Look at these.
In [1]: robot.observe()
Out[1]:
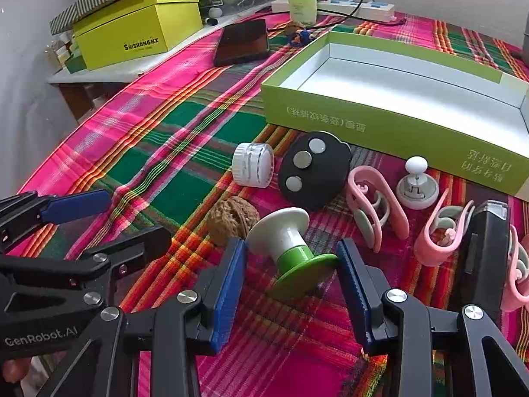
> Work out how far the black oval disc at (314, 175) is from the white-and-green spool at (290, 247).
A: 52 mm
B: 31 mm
A
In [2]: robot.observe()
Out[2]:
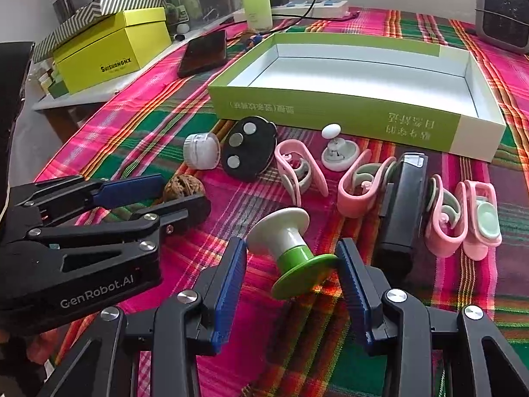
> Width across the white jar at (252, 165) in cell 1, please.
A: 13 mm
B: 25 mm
B
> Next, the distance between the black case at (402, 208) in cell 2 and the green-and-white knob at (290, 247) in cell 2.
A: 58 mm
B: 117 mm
A
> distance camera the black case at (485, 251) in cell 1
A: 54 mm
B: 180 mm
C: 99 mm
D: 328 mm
C
